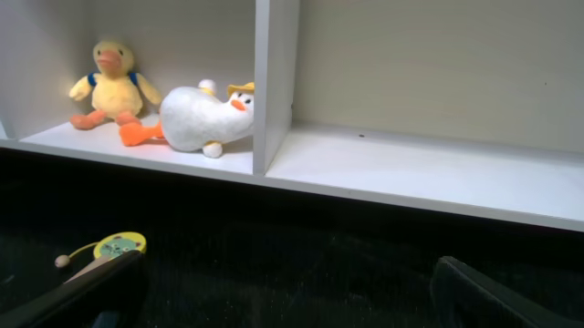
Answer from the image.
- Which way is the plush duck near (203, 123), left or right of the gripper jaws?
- That's left.
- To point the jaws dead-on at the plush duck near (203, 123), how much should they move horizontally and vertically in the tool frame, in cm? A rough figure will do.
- Shift 10 cm left and 4 cm down.
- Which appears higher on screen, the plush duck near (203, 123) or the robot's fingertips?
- In the image, the plush duck near (203, 123) appears higher than the robot's fingertips.
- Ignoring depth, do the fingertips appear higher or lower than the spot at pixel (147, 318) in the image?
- The fingertips are higher in the image.
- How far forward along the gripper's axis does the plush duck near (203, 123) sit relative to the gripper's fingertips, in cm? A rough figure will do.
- Close to 25 cm.
